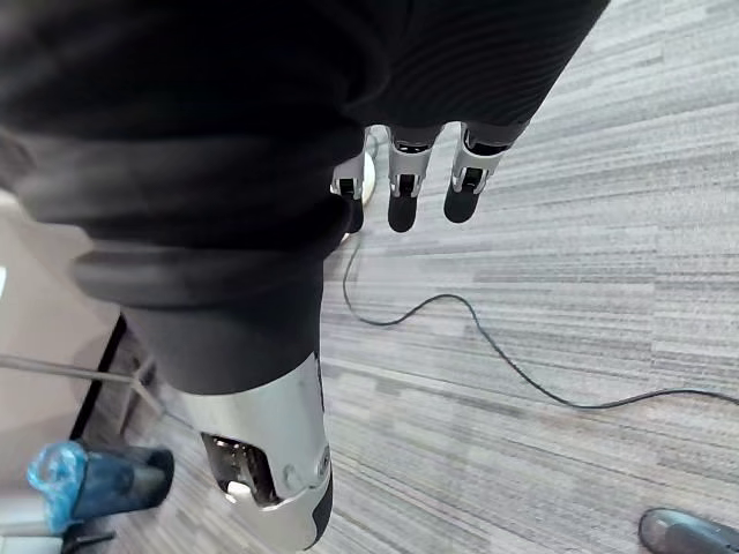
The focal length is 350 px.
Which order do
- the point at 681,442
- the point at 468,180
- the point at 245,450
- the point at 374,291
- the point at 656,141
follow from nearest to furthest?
the point at 245,450, the point at 468,180, the point at 681,442, the point at 656,141, the point at 374,291

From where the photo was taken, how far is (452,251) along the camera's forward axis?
79.2 centimetres

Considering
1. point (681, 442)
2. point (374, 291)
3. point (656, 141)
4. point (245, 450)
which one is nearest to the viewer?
point (245, 450)

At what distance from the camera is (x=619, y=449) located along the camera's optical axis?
19.50 inches

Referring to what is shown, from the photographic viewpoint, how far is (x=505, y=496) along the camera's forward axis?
0.559m

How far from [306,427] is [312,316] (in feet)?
0.087

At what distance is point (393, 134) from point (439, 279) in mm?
682

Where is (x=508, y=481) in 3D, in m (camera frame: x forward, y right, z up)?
(0.563, 0.243, -0.315)

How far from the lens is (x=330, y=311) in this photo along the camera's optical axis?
0.968m

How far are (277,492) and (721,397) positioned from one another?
62.5cm

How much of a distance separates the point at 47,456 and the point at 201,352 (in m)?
1.357

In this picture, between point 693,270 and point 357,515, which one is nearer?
point 693,270

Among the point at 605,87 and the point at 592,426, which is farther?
the point at 605,87

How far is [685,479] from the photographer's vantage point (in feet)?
1.449

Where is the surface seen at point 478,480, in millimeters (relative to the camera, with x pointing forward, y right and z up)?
(590, 203, -328)

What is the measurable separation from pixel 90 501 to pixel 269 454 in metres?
1.266

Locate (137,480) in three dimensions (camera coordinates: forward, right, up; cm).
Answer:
(106.6, -68.1, -59.5)

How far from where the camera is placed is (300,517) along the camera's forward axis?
0.311 feet

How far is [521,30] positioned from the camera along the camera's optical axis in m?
0.061

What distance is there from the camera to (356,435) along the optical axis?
2.549 feet

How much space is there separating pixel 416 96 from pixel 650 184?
714 mm

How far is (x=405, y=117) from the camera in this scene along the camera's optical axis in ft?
0.277

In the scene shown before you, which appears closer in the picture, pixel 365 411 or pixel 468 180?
pixel 468 180
